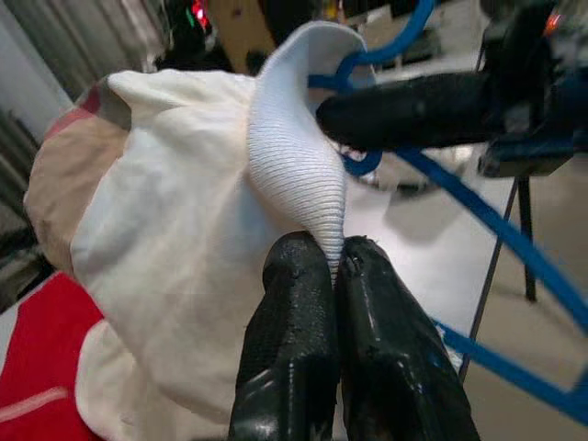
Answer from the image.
From the camera's viewpoint, is point column 101, row 390 closer in than point column 134, row 191?
A) No
B) Yes

A

what depth is point column 286, row 286 at
A) 4.5 cm
B) 16.3 cm
C) 10.6 cm
D) 6.9 cm

D

Which one is closer up, point column 463, row 93 or point column 473, row 308?
A) point column 473, row 308
B) point column 463, row 93

B

From this vantage point, how far off is point column 407, row 146?
A) 9.1 cm
B) 17.1 cm

B

How far away from the viewer does point column 282, row 245 sit?
A) 15.3 cm
B) 8.2 cm
C) 28.3 cm

B

how far between point column 101, row 390 and point column 134, row 191
A) 21.4 cm
B) 31.5 cm

A

